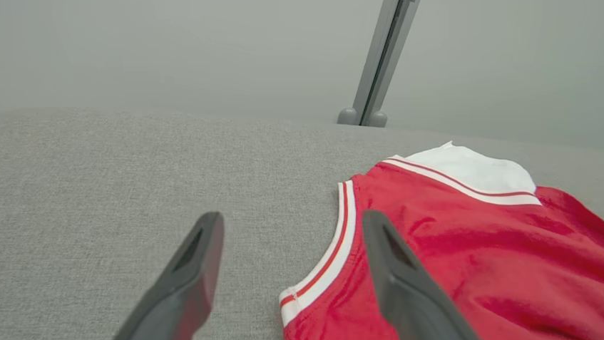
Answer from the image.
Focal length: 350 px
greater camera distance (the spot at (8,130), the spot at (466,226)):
The spot at (8,130)
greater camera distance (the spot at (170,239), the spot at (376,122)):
The spot at (376,122)
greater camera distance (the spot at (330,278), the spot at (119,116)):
The spot at (119,116)
